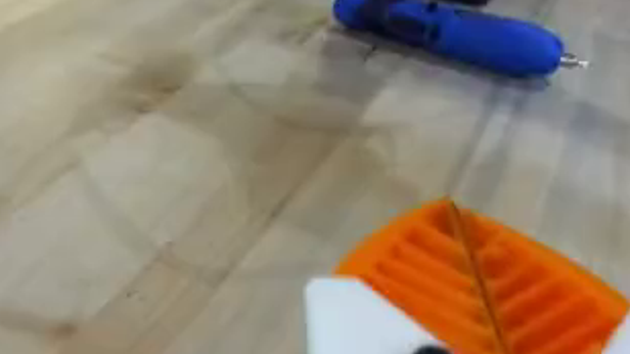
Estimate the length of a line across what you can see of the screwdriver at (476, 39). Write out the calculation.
Physical span ≈ 23.6 cm
Edge pixels: (335, 8), (585, 63)
Span in pixels = √((585 − 335)² + (63 − 8)²) = 256 px
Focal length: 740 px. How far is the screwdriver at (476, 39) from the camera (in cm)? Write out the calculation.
Depth = focal length × physical span ÷ span in pixels = 740 × 23.6 ÷ 256 = 68.2 cm
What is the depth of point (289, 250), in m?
0.440
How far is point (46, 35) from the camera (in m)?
0.648
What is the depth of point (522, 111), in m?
0.605
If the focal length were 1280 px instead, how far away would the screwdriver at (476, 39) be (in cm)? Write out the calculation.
Depth = focal length × physical span ÷ span in pixels = 1280 × 23.6 ÷ 256 = 118.0 cm
